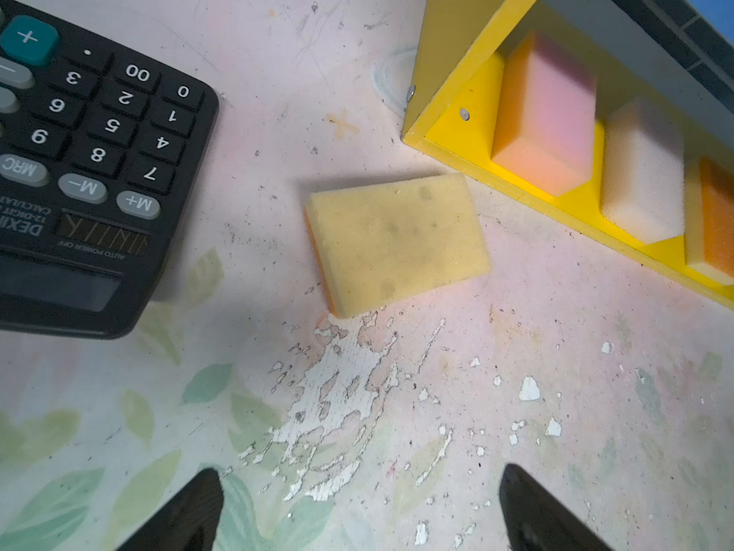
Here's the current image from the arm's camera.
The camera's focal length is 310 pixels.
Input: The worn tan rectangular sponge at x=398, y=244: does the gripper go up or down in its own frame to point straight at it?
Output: Up.
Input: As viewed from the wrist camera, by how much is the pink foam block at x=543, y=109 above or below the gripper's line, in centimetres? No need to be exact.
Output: Up: 10 centimeters.
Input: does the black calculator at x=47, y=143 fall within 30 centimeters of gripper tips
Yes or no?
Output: Yes.
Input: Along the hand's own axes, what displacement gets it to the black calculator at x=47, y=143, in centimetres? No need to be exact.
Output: Left: 13 centimeters / up: 8 centimeters / forward: 9 centimeters.
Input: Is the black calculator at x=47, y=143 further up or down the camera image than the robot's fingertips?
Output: Up.
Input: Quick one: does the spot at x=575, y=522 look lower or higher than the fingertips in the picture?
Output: Lower.
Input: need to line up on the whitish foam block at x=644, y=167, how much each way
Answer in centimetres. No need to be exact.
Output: Right: 25 centimeters / up: 6 centimeters.
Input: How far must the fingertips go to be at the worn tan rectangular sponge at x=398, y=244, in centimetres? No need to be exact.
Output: 13 centimeters.
